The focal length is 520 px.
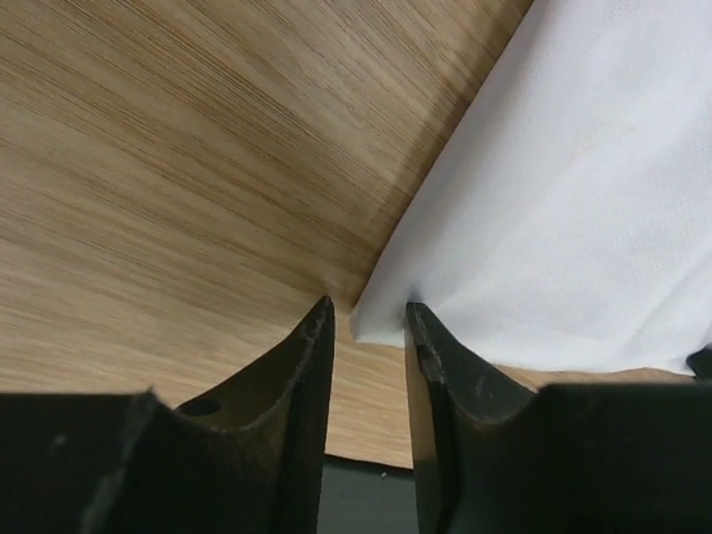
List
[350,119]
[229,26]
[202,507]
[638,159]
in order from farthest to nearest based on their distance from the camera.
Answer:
[638,159] → [350,119] → [229,26] → [202,507]

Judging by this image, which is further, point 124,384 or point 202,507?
point 124,384

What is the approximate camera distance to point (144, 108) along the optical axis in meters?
0.10

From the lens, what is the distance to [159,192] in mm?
114

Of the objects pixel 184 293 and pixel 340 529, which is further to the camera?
pixel 340 529

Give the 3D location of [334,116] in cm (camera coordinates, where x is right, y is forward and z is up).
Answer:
(-0.5, 11.7, 3.4)

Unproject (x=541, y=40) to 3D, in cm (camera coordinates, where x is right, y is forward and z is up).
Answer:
(4.4, 11.7, 5.3)

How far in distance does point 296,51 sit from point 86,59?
39 millimetres

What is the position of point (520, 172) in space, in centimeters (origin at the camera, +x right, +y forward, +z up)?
(4.3, 13.1, 2.4)

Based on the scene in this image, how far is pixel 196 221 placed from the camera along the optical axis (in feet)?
0.40

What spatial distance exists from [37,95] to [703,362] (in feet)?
0.90

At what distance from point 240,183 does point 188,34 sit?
0.110ft

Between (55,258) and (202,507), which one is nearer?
(202,507)

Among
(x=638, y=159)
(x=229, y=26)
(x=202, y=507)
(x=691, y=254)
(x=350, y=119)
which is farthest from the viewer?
(x=691, y=254)

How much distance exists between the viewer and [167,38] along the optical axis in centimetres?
9.6

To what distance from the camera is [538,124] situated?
0.407 ft

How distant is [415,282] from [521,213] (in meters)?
0.04

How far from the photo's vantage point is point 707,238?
0.16m

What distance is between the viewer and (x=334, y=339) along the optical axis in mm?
162

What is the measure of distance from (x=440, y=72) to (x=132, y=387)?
0.12 m

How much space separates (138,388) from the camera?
0.15 meters

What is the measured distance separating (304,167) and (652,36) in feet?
0.29

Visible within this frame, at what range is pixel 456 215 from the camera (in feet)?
0.44
